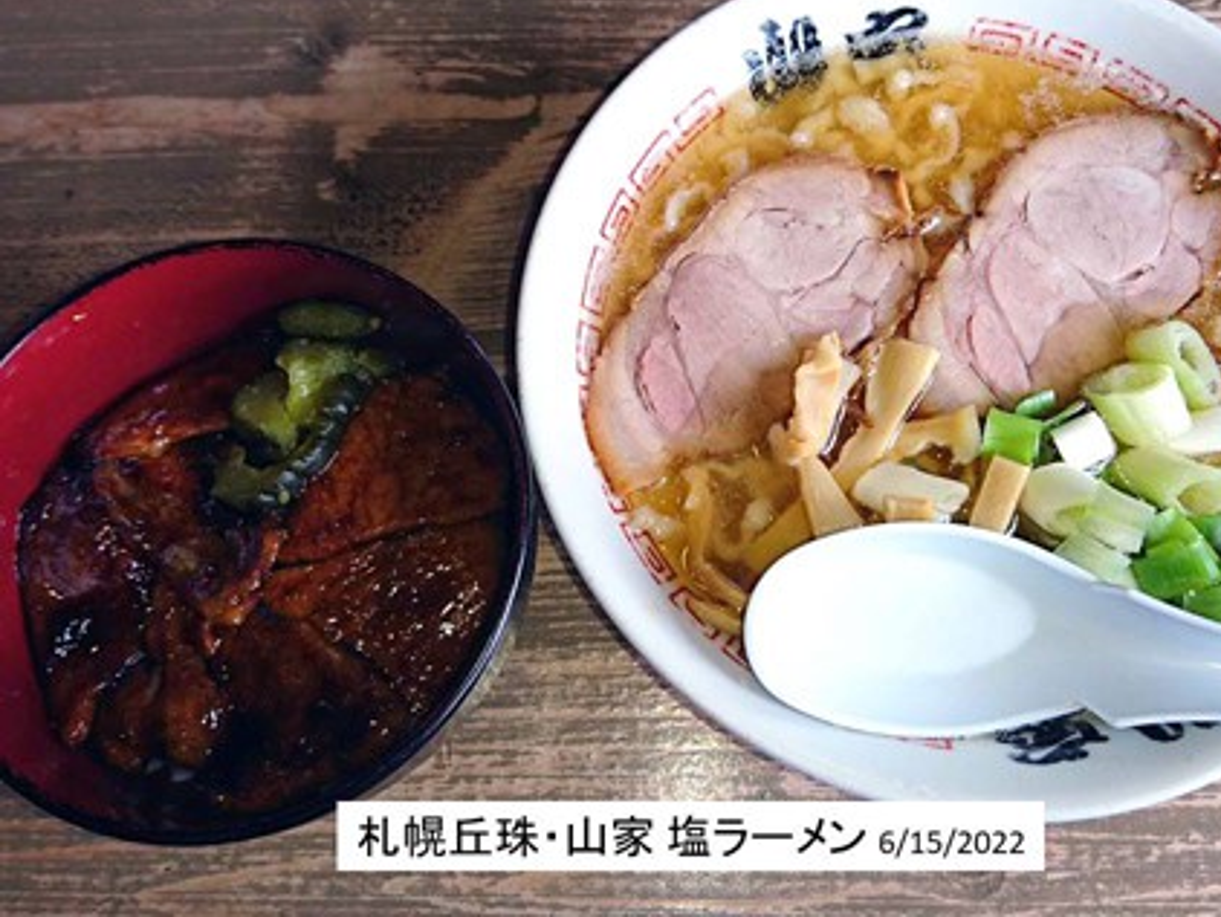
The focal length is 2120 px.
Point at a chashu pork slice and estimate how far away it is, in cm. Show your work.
Pixel: (750, 313)
Opposite edges: (600, 455), (895, 175)
Span in pixels = sqrt((895 - 600)^2 + (455 - 175)^2) = 407 px
True span: about 10.0 cm
Distance from the camera = focal length * true span / span in pixels = 2120 * 10.0 / 407 = 52.1 cm
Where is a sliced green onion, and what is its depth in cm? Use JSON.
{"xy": [1173, 481], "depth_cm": 49.6}
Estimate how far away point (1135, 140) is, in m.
0.528
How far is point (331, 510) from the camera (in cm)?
48.6
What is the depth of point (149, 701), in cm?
47.6
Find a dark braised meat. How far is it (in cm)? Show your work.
Pixel: (232, 603)
Opposite edges: (41, 666), (504, 498)
Span in pixels = sqrt((504 - 41)^2 + (666 - 498)^2) = 493 px
True span: about 11.2 cm
Distance from the camera = focal length * true span / span in pixels = 2120 * 11.2 / 493 = 48.2 cm
